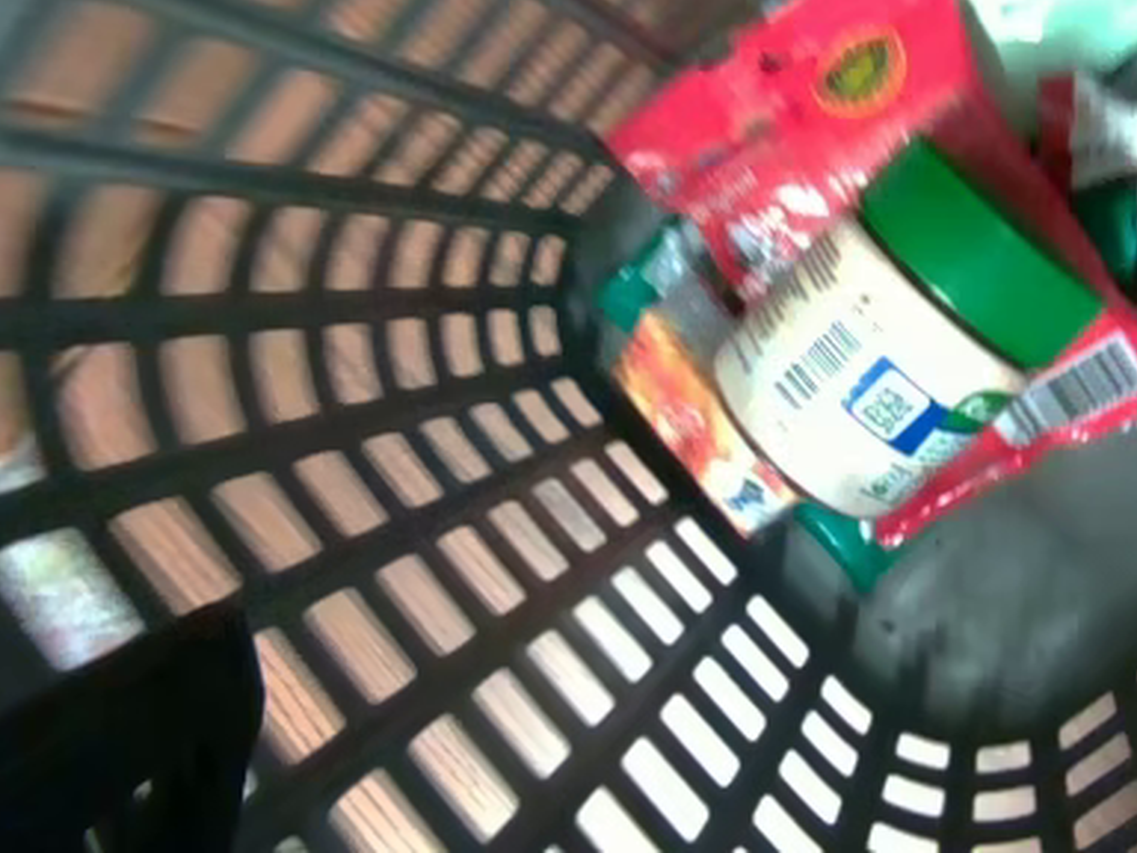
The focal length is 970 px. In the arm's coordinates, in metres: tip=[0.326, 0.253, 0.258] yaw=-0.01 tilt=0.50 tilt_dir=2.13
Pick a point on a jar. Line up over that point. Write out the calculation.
Jar: at (871, 362)
Where the gripper would land: (868, 442)
Error right in the picture ≈ 0.001 m
Error up in the picture ≈ 0.020 m
Picture right, in the arm's axes = (cos(yaw), sin(yaw)) = (cos(-0.01), sin(-0.01)) = (1.000, -0.010)
Picture up, in the arm's axes = (-sin(yaw), cos(yaw)) = (0.010, 1.000)
Move = error right × picture right + error up × picture up = 0.001 × (1.000, -0.010) + 0.020 × (0.010, 1.000) = (0.001, 0.020) m
Target = tip + move = (0.326, 0.253) + (0.001, 0.020) = (0.327, 0.273) m
Distance to move = √(0.001² + 0.020²) = 0.02002 m
Lined up already (within 0.02 m)? 0.02002 ≥ 0.02, so no
